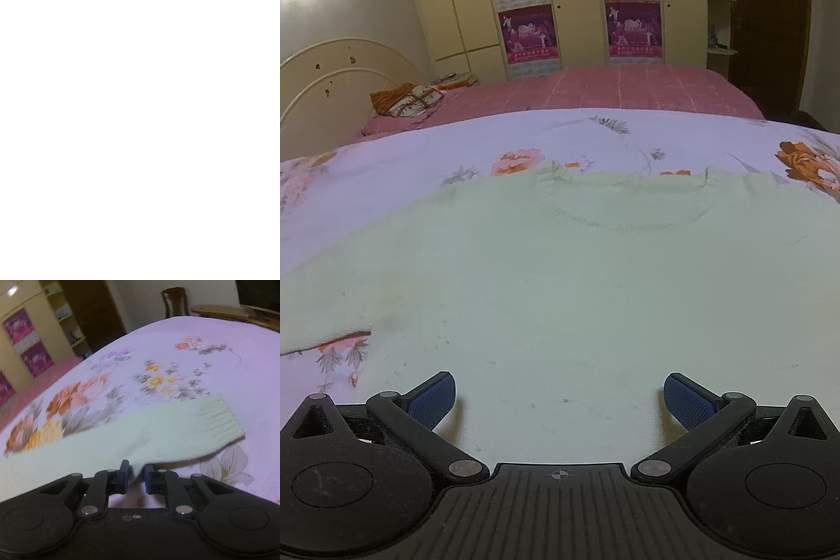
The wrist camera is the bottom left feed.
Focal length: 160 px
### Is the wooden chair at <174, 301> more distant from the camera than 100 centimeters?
Yep

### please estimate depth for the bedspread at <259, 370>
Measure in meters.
0.21 meters

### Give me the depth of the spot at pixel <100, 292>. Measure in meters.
2.27 meters

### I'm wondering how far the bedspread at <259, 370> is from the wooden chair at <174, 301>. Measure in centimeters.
202 centimeters

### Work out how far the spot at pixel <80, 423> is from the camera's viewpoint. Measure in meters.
0.26 meters

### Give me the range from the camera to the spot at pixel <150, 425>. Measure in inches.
8 inches

